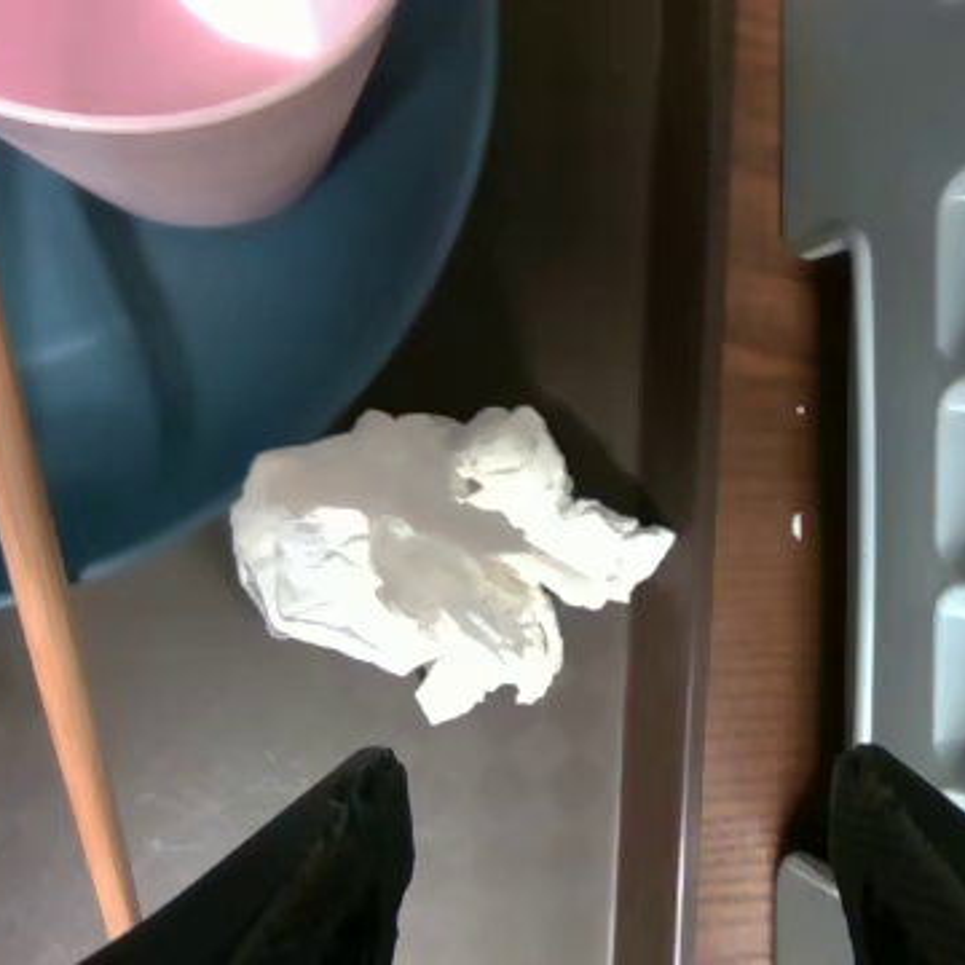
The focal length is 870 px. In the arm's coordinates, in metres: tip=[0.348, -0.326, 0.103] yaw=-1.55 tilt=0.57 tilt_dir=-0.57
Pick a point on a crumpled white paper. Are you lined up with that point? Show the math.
Crumpled white paper: pixel (440, 561)
Spot straight below the gripper: (473, 661)
Gap right in the image ≈ -0.008 m
Gap up in the image ≈ 0.020 m
Image right, in the arm's axes = (cos(yaw), sin(yaw)) = (cos(-1.55), sin(-1.55)) = (0.021, -1.000)
Image up, in the arm's axes = (-sin(yaw), cos(yaw)) = (1.000, 0.021)
Move = gap right · image right + gap up · image up = -0.008 · (0.021, -1.000) + 0.020 · (1.000, 0.021) = (0.020, 0.008) m
Goal = tip + move = (0.348, -0.326) + (0.020, 0.008) = (0.368, -0.318) m
Distance to move = √(0.020² + 0.008²) = 0.022 m
Lined up (within 0.02 m)? 0.022 ≥ 0.02, so no
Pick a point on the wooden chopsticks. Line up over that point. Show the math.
Wooden chopsticks: pixel (12, 537)
Spot straight below the gripper: (473, 661)
Gap right in the image ≈ -0.070 m
Gap up in the image ≈ 0.025 m
Image right, in the arm's axes = (cos(yaw), sin(yaw)) = (cos(-1.55), sin(-1.55)) = (0.021, -1.000)
Image up, in the arm's axes = (-sin(yaw), cos(yaw)) = (1.000, 0.021)
Move = gap right · image right + gap up · image up = -0.070 · (0.021, -1.000) + 0.025 · (1.000, 0.021) = (0.024, 0.071) m
Goal = tip + move = (0.348, -0.326) + (0.024, 0.071) = (0.372, -0.255) m
Distance to move = √(0.024² + 0.071²) = 0.075 m
Already lined up (within 0.02 m)? 0.075 ≥ 0.02, so no
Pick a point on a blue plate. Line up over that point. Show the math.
Blue plate: pixel (285, 376)
Spot straight below the gripper: (473, 661)
Gap right in the image ≈ -0.034 m
Gap up in the image ≈ 0.053 m
Image right, in the arm's axes = (cos(yaw), sin(yaw)) = (cos(-1.55), sin(-1.55)) = (0.021, -1.000)
Image up, in the arm's axes = (-sin(yaw), cos(yaw)) = (1.000, 0.021)
Move = gap right · image right + gap up · image up = -0.034 · (0.021, -1.000) + 0.053 · (1.000, 0.021) = (0.052, 0.035) m
Goal = tip + move = (0.348, -0.326) + (0.052, 0.035) = (0.400, -0.291) m
Distance to move = √(0.052² + 0.035²) = 0.063 m
Already lined up (within 0.02 m)? 0.063 ≥ 0.02, so no
